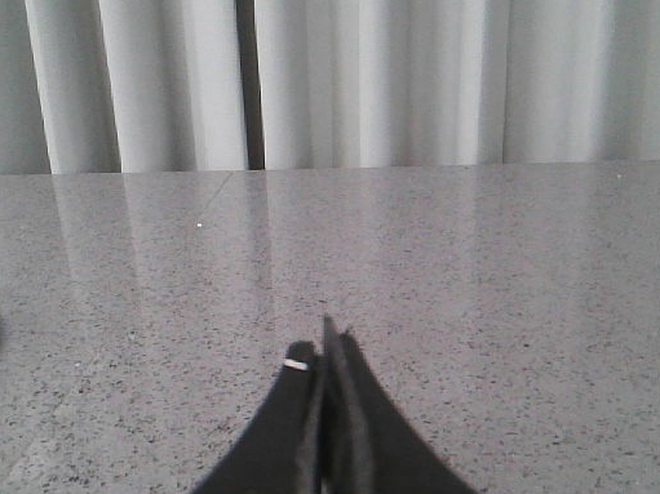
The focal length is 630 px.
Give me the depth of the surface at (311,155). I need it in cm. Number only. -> 76.6
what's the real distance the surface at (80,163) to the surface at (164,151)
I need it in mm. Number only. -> 103
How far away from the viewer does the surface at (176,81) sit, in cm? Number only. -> 76.4
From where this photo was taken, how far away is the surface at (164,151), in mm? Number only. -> 786
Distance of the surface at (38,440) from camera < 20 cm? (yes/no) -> no
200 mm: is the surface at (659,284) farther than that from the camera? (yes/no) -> yes
